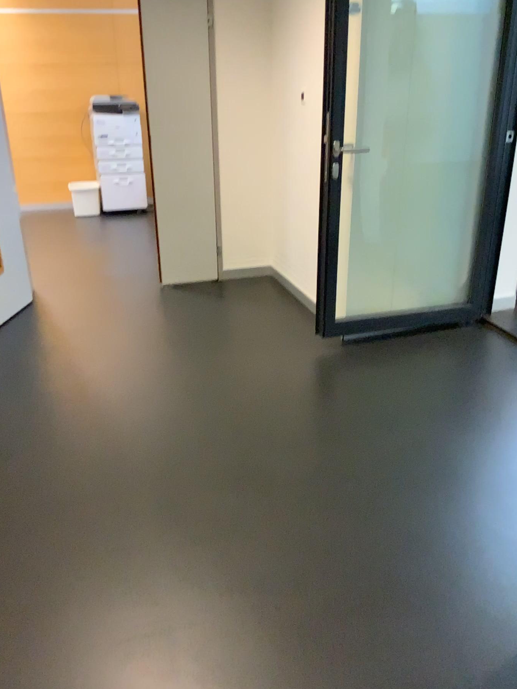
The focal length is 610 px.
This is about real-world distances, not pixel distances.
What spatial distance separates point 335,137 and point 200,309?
1.55 m

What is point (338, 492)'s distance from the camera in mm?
2226

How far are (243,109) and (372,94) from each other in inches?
57.1

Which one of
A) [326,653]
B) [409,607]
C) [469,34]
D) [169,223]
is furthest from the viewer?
[169,223]

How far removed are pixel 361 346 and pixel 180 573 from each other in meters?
1.86

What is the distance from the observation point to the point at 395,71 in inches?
116

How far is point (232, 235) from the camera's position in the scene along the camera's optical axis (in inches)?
179

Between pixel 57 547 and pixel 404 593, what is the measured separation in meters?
1.11

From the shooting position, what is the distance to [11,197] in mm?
3786

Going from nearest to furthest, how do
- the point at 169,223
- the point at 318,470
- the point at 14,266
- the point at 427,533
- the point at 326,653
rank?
1. the point at 326,653
2. the point at 427,533
3. the point at 318,470
4. the point at 14,266
5. the point at 169,223

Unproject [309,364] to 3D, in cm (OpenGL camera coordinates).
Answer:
(27, -10, -324)

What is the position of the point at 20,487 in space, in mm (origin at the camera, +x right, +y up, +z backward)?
(-904, -542, -2313)

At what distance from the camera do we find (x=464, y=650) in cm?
161

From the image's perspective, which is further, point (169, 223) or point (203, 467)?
point (169, 223)

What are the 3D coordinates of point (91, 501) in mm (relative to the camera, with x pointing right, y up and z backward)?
(-606, -571, -2220)

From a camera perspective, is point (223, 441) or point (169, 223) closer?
point (223, 441)

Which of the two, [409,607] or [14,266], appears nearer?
[409,607]

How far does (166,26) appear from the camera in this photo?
3838mm

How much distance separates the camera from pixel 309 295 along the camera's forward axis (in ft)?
13.1

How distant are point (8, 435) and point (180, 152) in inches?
92.9

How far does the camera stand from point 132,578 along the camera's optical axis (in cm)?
187

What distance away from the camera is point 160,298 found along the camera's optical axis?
14.1 feet

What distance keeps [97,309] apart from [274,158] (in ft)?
5.44
